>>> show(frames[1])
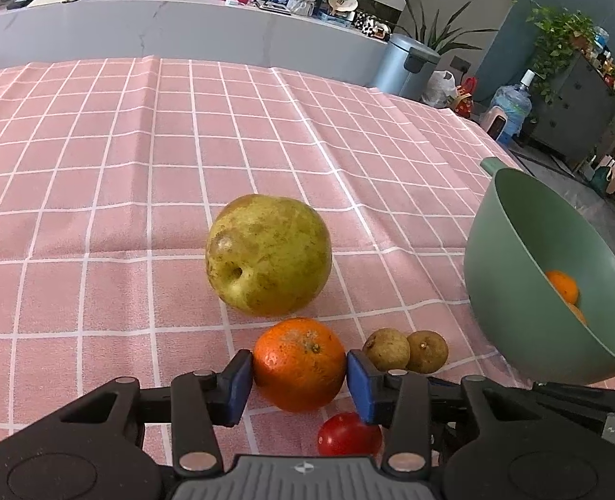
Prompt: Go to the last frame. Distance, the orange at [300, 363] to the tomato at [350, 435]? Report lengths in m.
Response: Approximately 0.040 m

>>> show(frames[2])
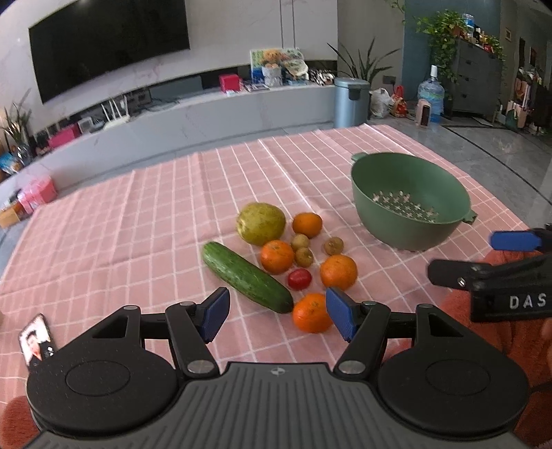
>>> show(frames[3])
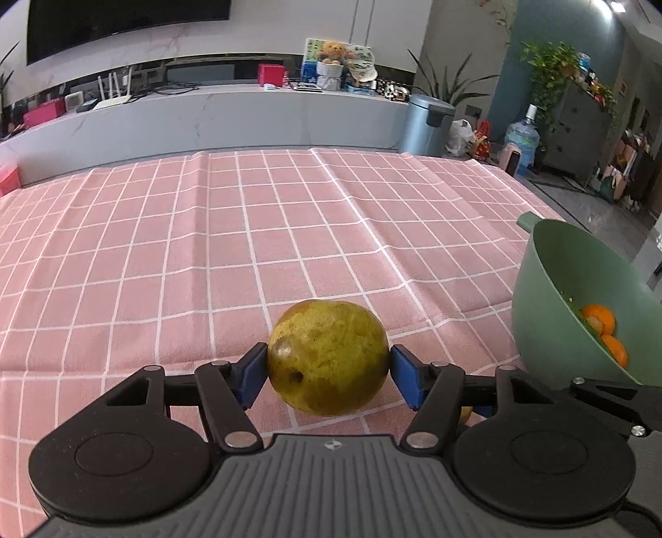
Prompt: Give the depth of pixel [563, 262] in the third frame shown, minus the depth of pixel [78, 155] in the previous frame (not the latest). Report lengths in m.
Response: -1.130 m

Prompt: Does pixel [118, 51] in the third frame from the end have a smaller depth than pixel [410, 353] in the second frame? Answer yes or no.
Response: No

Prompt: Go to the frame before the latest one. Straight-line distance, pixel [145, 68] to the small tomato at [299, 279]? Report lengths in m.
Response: Approximately 1.918 m

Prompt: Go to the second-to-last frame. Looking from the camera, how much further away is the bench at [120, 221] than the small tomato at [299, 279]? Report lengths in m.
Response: Approximately 0.134 m

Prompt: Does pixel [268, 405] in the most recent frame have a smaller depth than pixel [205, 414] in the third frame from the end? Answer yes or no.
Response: No

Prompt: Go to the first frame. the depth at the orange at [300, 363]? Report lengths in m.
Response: Approximately 0.139 m

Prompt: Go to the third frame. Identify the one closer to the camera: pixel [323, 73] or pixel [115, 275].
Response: Pixel [115, 275]

